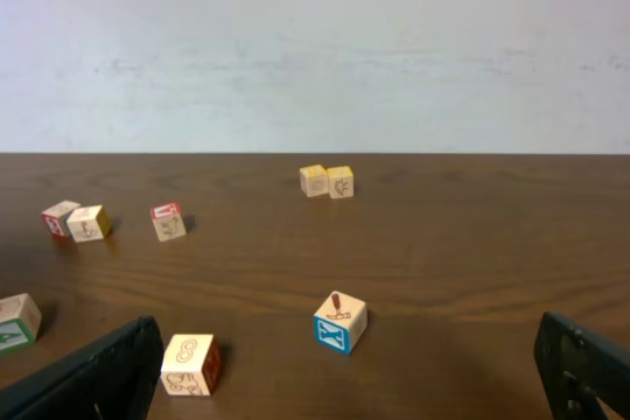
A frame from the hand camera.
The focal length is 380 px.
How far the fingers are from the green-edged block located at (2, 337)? 33.4 centimetres.
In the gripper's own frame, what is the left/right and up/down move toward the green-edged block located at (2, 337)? 26.3 centimetres left, 14.1 centimetres down.
